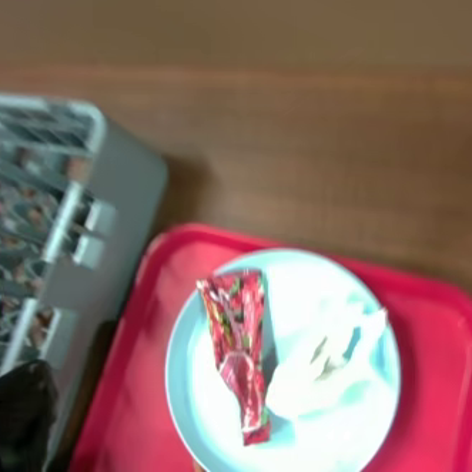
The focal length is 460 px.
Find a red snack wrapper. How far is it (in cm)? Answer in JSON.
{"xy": [233, 293], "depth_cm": 38.7}
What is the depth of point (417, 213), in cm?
38.6
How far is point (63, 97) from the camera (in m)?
0.538
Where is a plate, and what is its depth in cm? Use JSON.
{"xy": [334, 441], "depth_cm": 34.2}
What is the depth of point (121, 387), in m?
0.405
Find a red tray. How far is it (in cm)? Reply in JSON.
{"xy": [441, 327], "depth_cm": 35.2}
